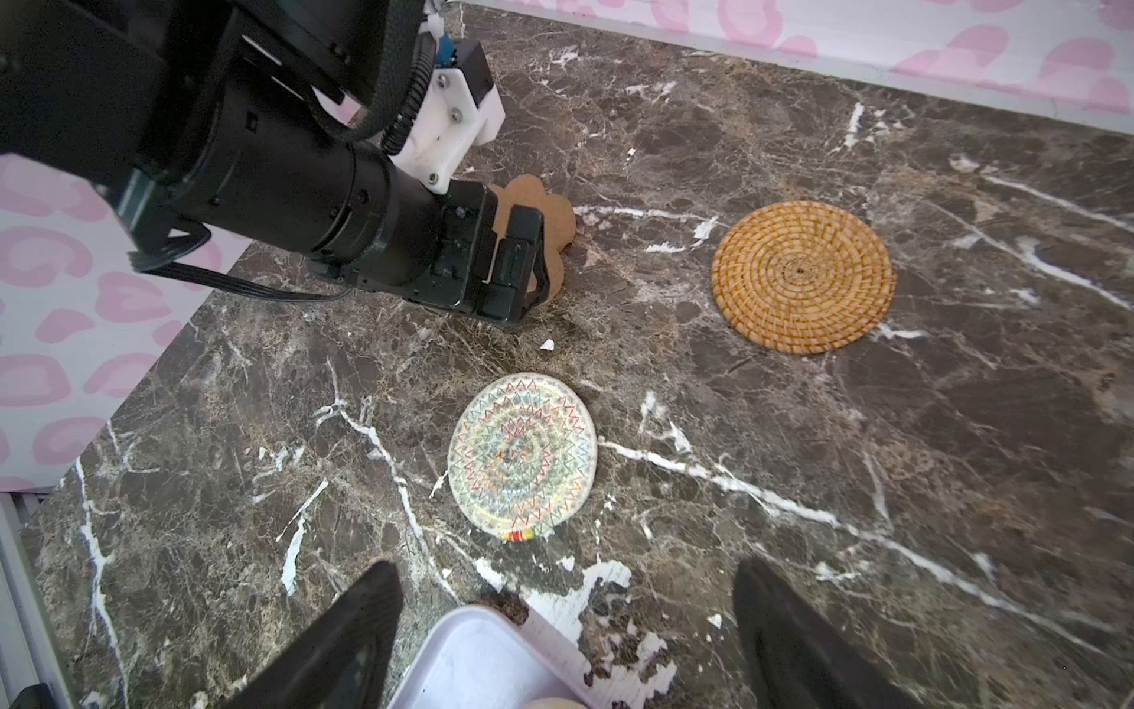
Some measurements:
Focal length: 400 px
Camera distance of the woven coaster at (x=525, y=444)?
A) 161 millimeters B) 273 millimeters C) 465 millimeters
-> B
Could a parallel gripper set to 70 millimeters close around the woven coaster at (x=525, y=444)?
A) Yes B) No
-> B
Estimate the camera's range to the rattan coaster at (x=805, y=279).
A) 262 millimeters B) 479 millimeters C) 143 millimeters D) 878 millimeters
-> A
